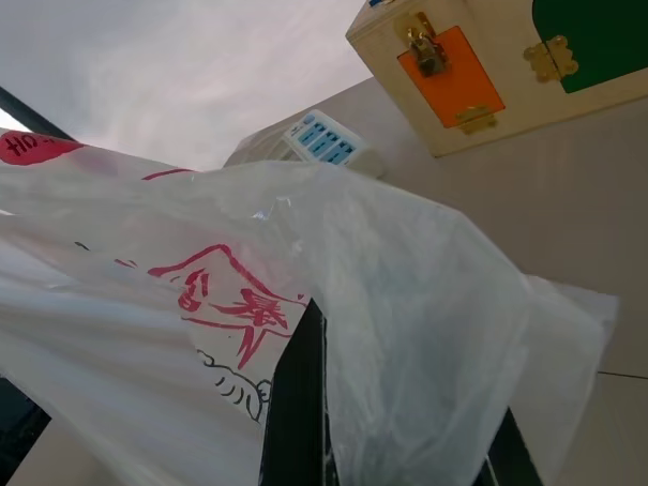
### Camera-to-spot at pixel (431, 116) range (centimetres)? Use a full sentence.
The depth of the spot at pixel (431, 116) is 34.9 cm.

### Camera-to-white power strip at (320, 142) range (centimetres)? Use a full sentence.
The depth of the white power strip at (320, 142) is 46.9 cm.

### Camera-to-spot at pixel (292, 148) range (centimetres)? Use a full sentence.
The depth of the spot at pixel (292, 148) is 50.1 cm.

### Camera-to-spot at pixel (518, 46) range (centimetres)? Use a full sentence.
The depth of the spot at pixel (518, 46) is 28.0 cm.

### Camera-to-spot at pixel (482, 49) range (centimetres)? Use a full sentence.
The depth of the spot at pixel (482, 49) is 29.0 cm.

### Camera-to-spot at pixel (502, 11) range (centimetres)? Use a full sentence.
The depth of the spot at pixel (502, 11) is 26.7 cm.

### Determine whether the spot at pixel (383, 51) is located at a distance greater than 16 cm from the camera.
yes

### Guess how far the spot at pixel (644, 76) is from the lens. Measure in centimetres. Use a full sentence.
In camera coordinates, the spot at pixel (644, 76) has a depth of 26.9 cm.

